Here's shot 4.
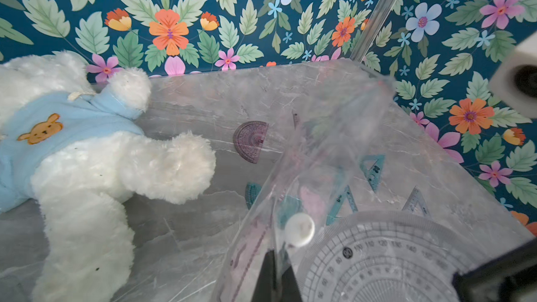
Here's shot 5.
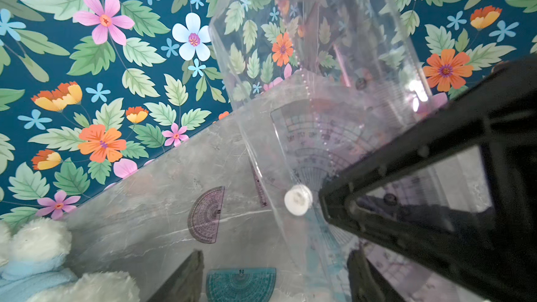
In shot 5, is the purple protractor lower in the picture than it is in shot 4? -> Yes.
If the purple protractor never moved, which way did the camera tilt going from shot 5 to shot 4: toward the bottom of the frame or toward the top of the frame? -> Toward the bottom of the frame.
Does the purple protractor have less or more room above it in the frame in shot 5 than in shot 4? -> More.
